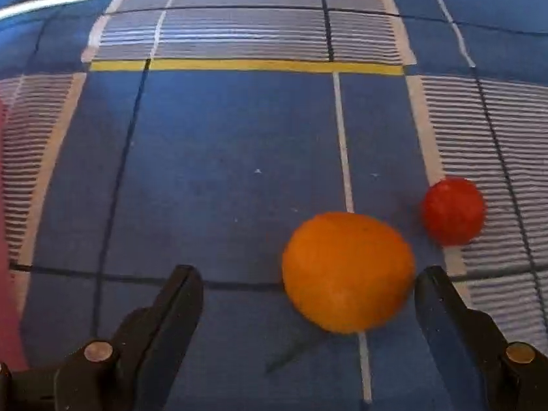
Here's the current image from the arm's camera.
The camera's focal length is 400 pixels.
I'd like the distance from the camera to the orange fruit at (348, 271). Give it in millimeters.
109
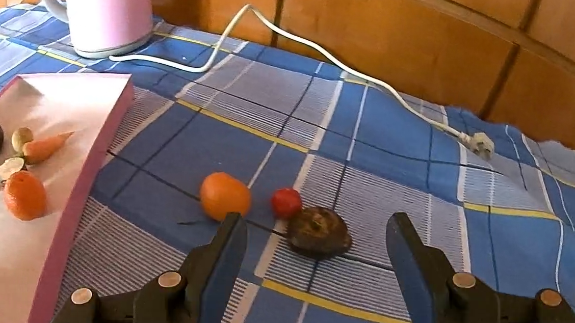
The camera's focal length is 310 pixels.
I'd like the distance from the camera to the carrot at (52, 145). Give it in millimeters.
217
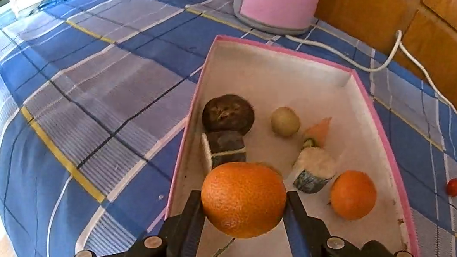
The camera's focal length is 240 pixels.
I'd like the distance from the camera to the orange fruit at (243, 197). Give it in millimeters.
96
